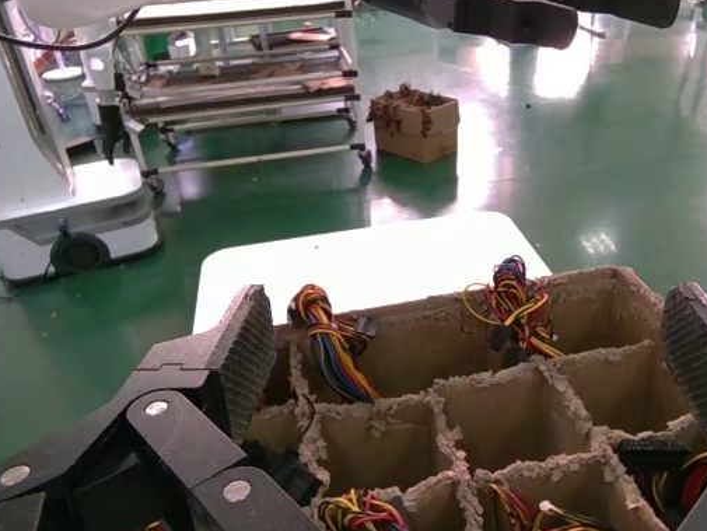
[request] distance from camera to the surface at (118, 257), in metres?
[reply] 2.72 m.
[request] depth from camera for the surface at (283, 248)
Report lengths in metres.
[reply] 1.17 m.
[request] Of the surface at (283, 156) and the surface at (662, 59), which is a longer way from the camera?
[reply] The surface at (662, 59).
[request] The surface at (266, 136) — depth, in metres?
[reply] 3.97 m.
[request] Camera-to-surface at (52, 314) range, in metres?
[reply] 2.47 m.
